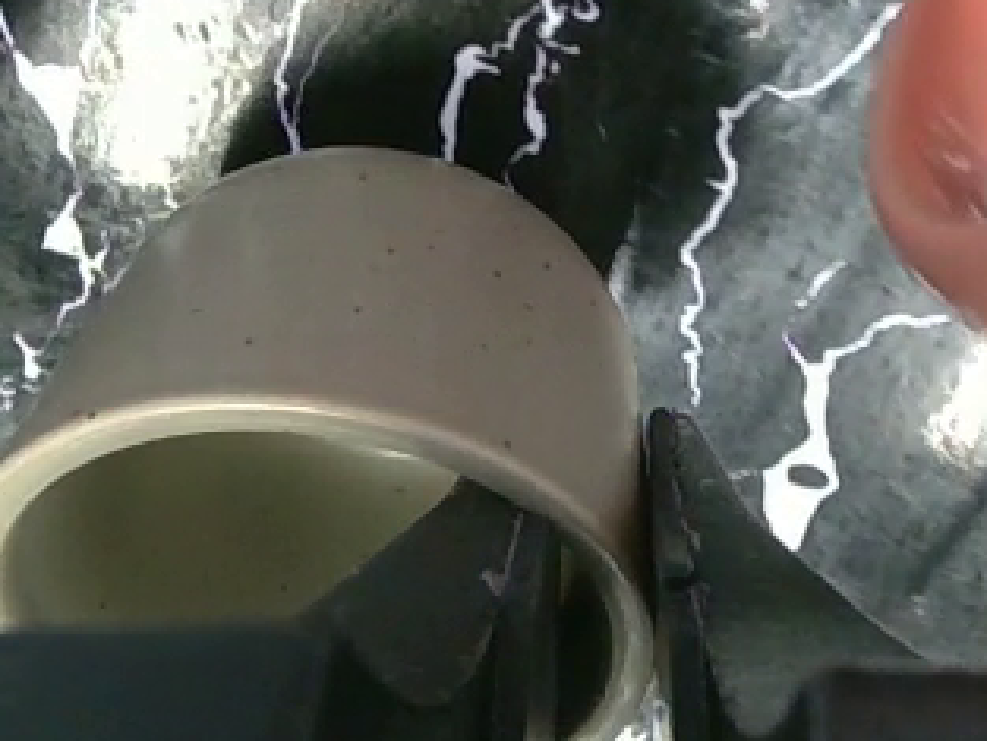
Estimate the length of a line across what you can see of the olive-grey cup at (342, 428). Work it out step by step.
Physical size ≈ 5.3 cm
Edges: (63, 360), (639, 500)
Apparent size = √((639 - 63)² + (500 - 360)²) = 593 px
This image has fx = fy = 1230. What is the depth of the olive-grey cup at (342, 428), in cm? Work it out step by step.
Distance = focal length · physical size / apparent size = 1230 · 5.3 / 593 = 11.0 cm
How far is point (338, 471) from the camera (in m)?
0.16
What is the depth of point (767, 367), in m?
0.17
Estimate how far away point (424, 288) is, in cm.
11.2
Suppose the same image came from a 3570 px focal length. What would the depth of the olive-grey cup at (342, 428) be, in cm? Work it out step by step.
Distance = focal length · physical size / apparent size = 3570 · 5.3 / 593 = 31.9 cm
